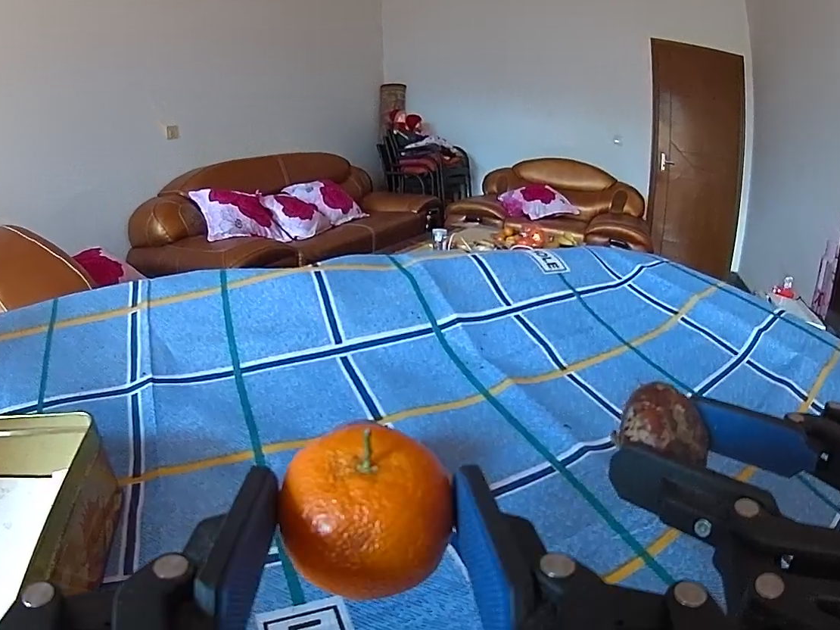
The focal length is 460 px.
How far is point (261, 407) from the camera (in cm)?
29.5
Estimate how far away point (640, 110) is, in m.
2.998
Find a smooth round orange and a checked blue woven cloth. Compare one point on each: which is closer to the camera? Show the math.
Smooth round orange: at (366, 497), depth ~ 10.2 cm
Checked blue woven cloth: at (509, 366), depth ~ 33.1 cm
Comparison: 10.2 < 33.1
Closer: smooth round orange
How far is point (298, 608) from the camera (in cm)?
17.1
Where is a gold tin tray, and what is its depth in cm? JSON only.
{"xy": [46, 442], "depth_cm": 21.5}
